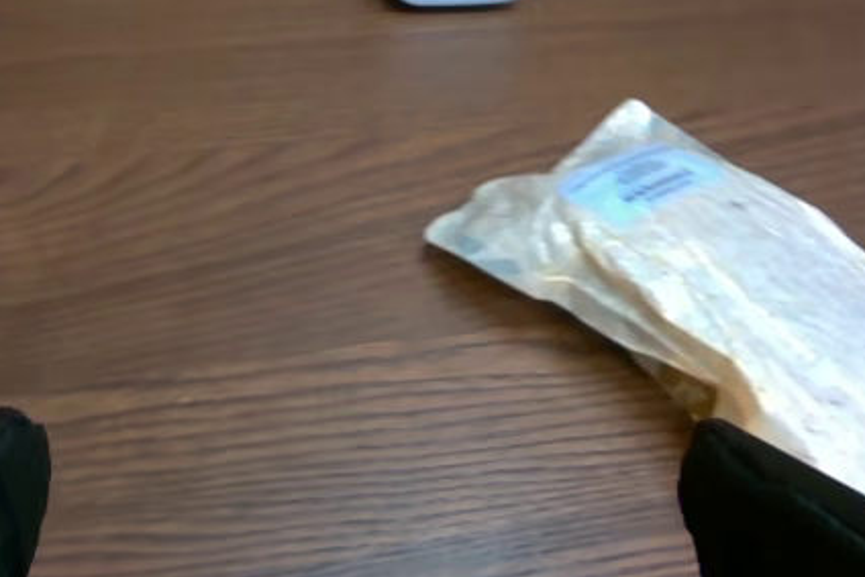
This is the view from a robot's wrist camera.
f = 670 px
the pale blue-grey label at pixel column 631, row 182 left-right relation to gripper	right
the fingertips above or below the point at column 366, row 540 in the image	above
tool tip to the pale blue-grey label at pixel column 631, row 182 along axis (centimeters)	16.5
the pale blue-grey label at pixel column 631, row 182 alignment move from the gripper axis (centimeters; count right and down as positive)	[10.6, 3.0]
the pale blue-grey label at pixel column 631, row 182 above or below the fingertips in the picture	above
